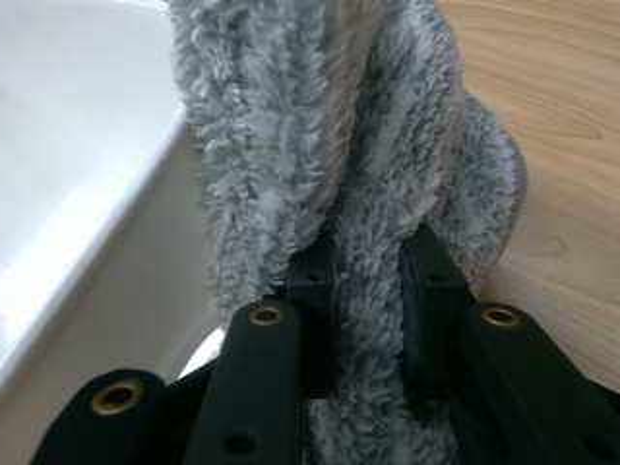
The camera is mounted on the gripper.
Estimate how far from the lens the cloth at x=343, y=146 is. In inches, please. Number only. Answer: 3.3
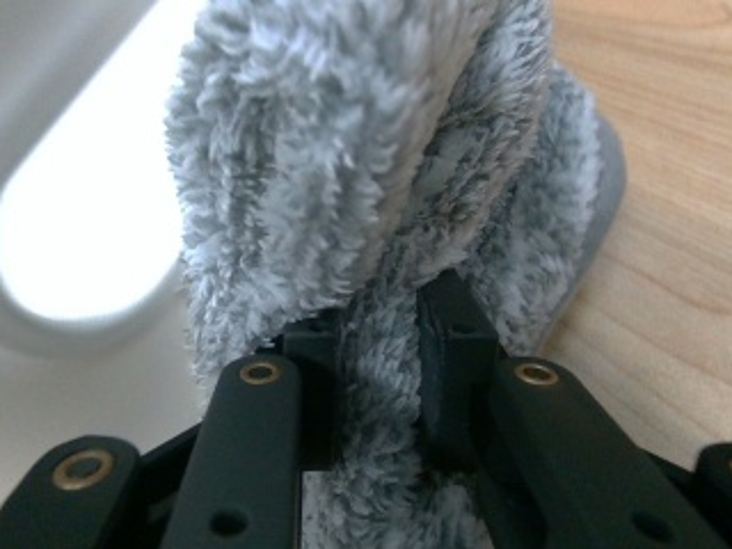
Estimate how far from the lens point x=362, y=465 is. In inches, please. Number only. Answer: 3.3
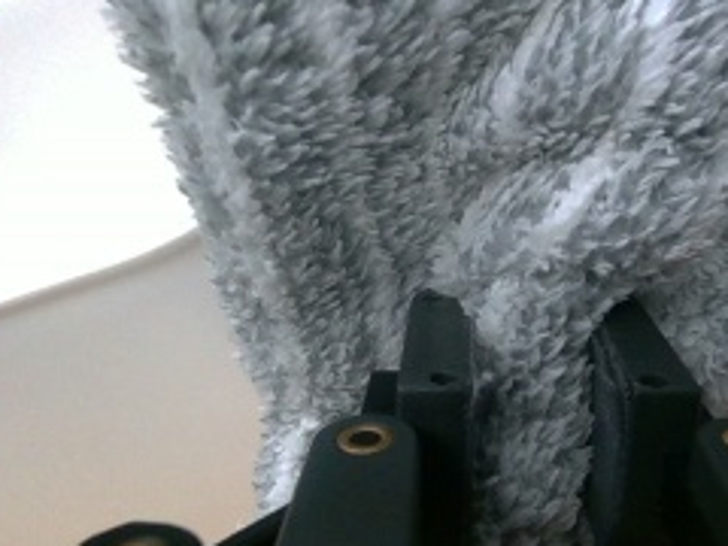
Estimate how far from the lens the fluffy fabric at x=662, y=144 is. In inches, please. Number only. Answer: 2.9
